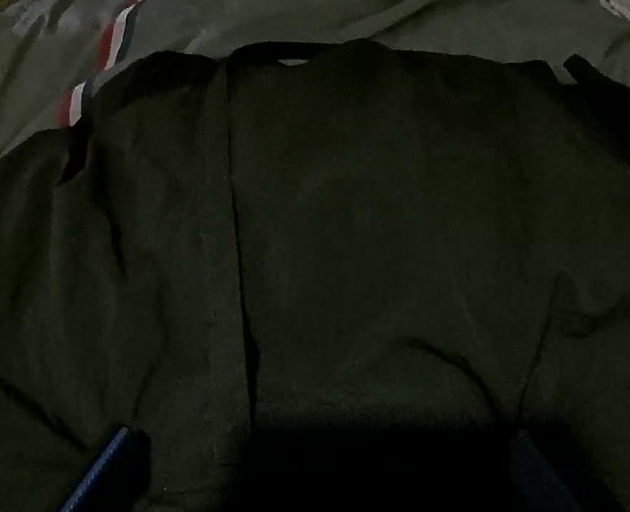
is the camera less than 120 millimeters away from pixel column 301, row 215
1: No 2: Yes
1
how far is it pixel column 354, row 280 to pixel column 575, row 159
1: 166 millimeters 2: 265 millimeters 3: 104 millimeters 4: 65 millimeters
3
Depth of the large dark green jacket seen at column 368, row 238 from the viewer?
1: 930 millimeters 2: 273 millimeters 3: 148 millimeters 4: 504 millimeters
3
In this photo, does pixel column 249, row 397 lie less than 59 millimeters from the point the shot was taken from?
1: No 2: Yes
1
Say how far pixel column 249, row 397 is from the large dark green jacket seen at column 368, row 238.
1: 64 millimeters 2: 103 millimeters
1
please estimate depth for pixel column 575, row 159
1: 244 millimeters 2: 156 millimeters 3: 382 millimeters 4: 100 millimeters
2
Determine the distance from pixel column 460, row 355 to pixel column 294, row 178.
1: 177 millimeters 2: 832 millimeters 3: 82 millimeters 4: 384 millimeters
3
